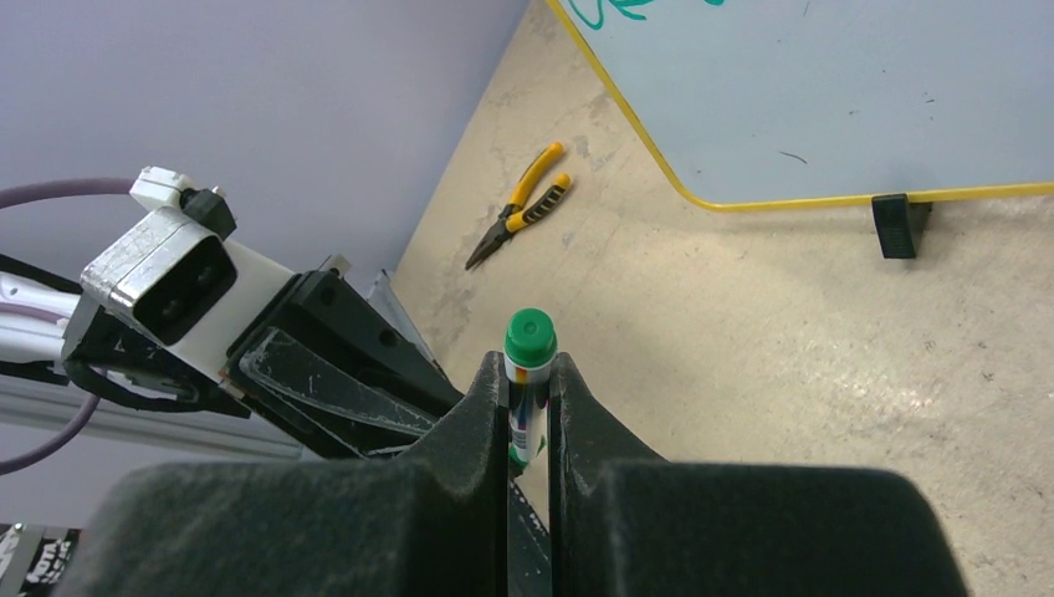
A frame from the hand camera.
1. How wide should I open the fingers to get around the green cap seen at [532, 332]?
0.4 inches.
2. How long would a straight line from the board seen at [803, 102] to the green cap seen at [532, 332] be?
[A] 22.1 inches
[B] 4.2 inches
[C] 12.7 inches
[D] 7.3 inches
[D] 7.3 inches
